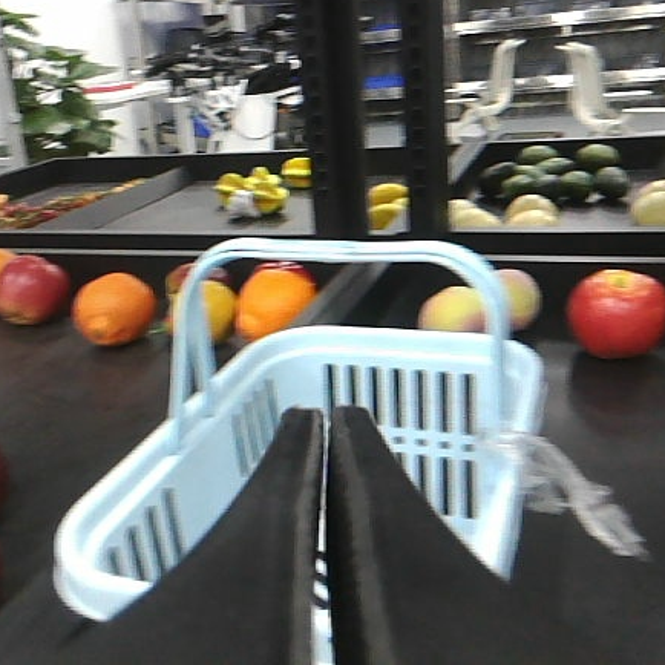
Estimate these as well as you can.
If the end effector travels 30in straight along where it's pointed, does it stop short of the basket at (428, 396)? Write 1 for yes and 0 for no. 0
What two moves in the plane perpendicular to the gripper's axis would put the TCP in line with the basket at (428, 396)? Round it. Go 0.08m to the right and 0.20m down.
